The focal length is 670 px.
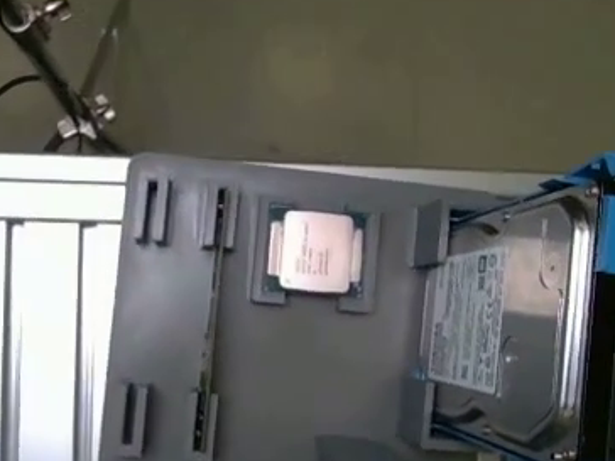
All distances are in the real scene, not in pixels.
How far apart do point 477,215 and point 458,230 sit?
0.01 meters

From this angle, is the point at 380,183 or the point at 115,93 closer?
the point at 380,183

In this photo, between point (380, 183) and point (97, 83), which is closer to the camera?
point (380, 183)

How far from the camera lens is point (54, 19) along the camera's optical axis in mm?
557

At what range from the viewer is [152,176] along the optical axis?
335 mm

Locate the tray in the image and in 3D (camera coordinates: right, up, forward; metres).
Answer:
(201,333), at (-0.057, -0.055, 0.351)

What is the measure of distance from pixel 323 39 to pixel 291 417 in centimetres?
105.3

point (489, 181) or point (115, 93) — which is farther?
point (115, 93)

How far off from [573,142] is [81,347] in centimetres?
121.7

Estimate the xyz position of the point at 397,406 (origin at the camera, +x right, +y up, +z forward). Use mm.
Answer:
(50, -97, 367)

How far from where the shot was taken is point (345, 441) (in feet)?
1.12

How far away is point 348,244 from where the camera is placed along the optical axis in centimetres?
35.9

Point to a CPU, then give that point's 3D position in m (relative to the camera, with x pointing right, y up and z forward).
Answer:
(310, 254), at (0.001, -0.013, 0.354)

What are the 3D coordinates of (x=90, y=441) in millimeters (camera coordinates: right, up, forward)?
(-118, -115, 343)

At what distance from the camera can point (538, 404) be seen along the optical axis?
243mm

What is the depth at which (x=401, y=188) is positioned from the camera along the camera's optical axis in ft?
1.25

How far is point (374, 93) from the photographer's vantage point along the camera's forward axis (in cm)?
130.7

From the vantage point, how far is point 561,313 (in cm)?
24.0

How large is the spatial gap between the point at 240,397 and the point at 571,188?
194 mm

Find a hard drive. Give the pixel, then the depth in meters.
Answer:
(504, 333), 0.276 meters
